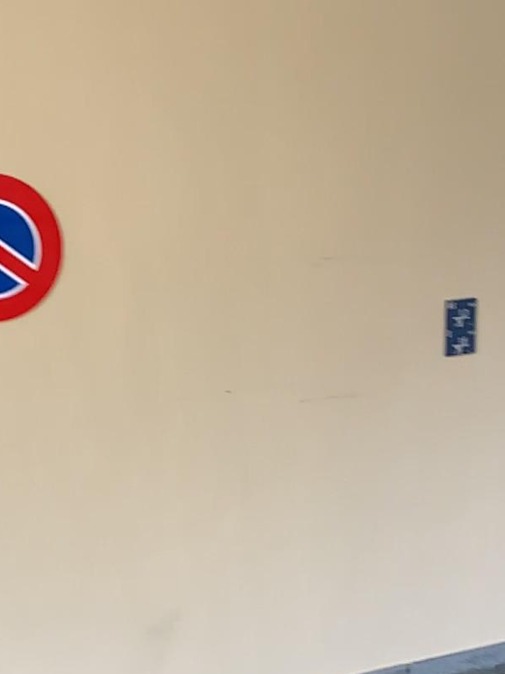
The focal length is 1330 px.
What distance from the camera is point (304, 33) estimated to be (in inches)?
197

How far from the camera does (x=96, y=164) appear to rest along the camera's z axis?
4.74 metres

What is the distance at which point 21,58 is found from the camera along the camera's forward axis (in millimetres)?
4567

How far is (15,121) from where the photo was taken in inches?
181

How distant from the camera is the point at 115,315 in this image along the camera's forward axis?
4.85m
